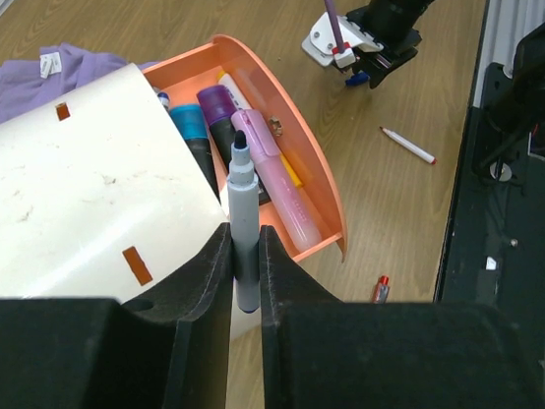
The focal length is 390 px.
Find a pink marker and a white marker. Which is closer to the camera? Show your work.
Pink marker: at (299, 224), depth ≈ 27.4 cm
White marker: at (243, 180), depth ≈ 10.9 cm
Depths: 10.9 < 27.4
Closer to the camera: white marker
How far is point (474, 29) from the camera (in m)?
0.62
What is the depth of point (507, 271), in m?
0.47
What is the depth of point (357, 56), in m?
0.41
